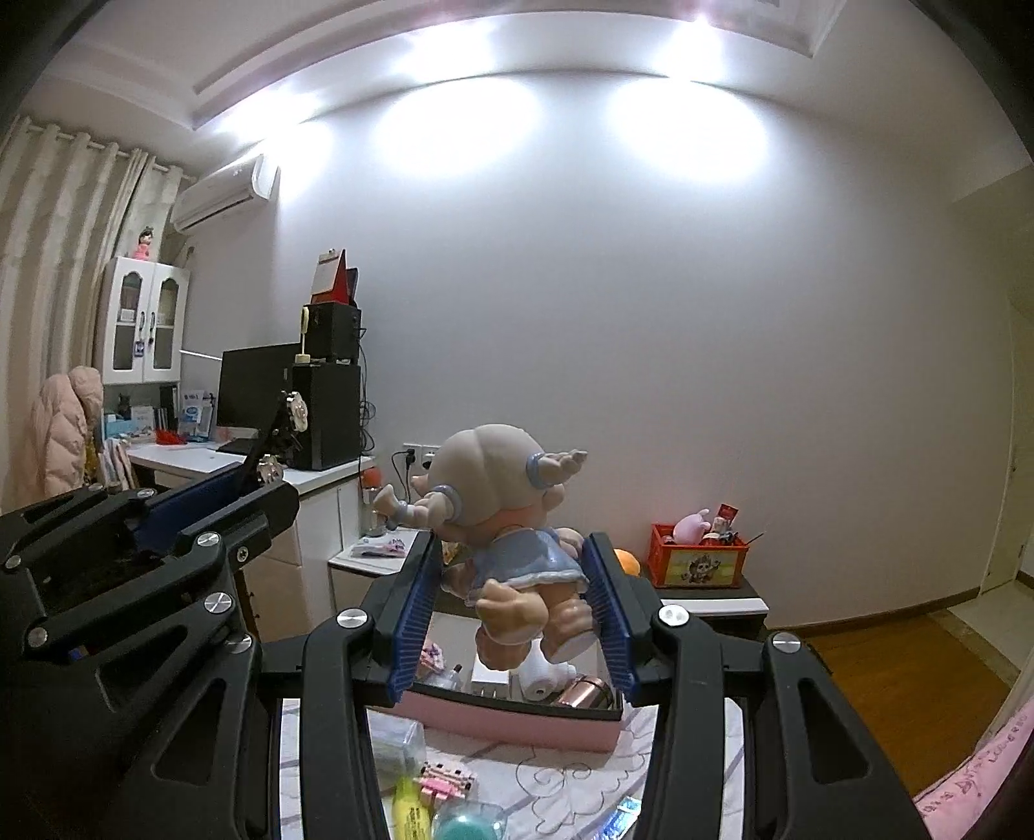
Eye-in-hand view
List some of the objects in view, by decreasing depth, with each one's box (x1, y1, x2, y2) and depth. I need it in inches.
- black monitor: [216, 342, 299, 431]; 55.9 in
- white air conditioner: [171, 154, 278, 233]; 53.4 in
- black computer tower: [291, 362, 361, 470]; 49.5 in
- black computer tower: [305, 302, 361, 363]; 48.2 in
- pink plush toy: [673, 509, 710, 545]; 47.1 in
- red storage box: [646, 523, 748, 588]; 46.2 in
- clear plastic container: [367, 710, 427, 784]; 9.0 in

